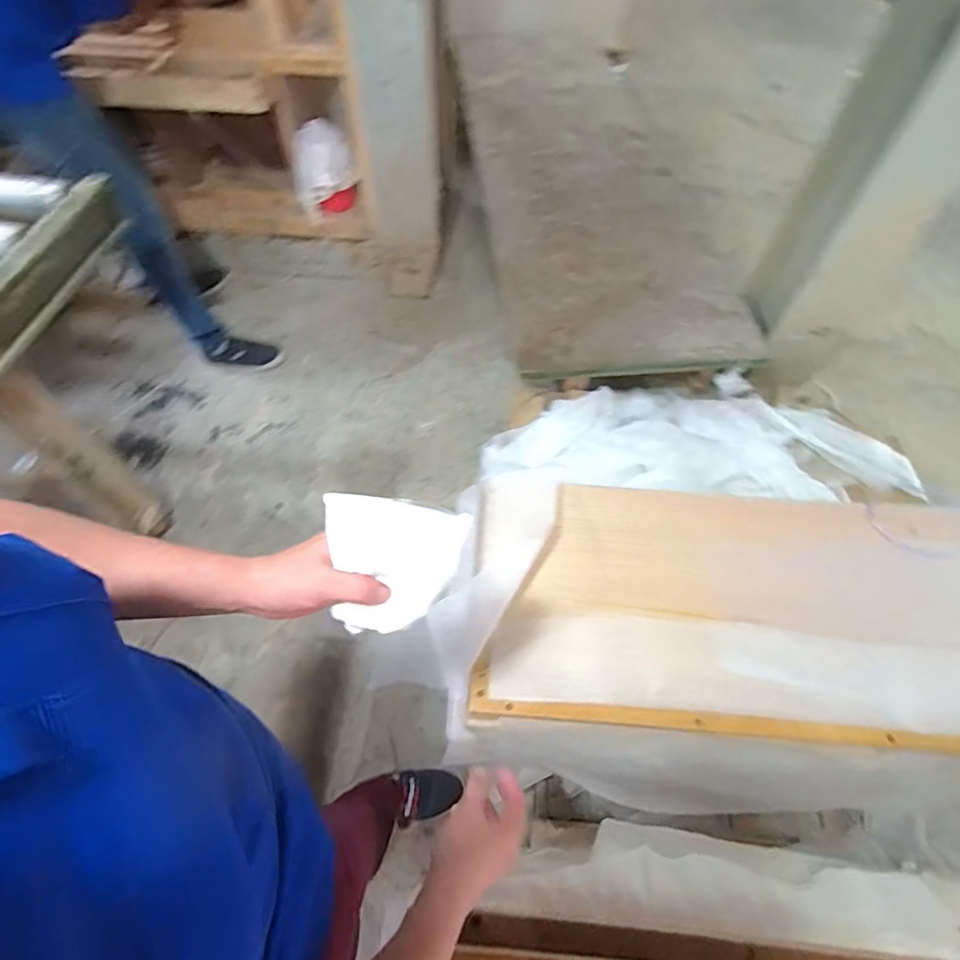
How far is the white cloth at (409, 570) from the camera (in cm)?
42.6
